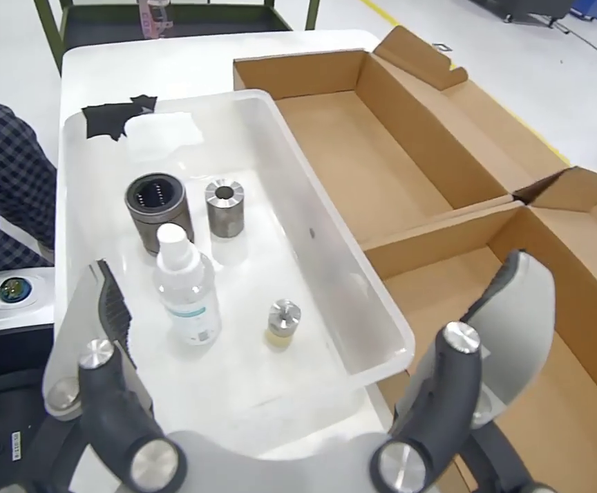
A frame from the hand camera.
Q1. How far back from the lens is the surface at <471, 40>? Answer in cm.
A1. 239.4 cm

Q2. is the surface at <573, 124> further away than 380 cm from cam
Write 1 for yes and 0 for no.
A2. 0

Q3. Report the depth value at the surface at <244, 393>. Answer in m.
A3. 0.269 m

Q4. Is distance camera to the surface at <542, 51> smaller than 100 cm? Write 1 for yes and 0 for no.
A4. 0

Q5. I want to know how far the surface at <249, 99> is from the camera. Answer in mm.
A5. 337 mm

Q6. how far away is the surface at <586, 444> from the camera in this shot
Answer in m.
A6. 0.270 m

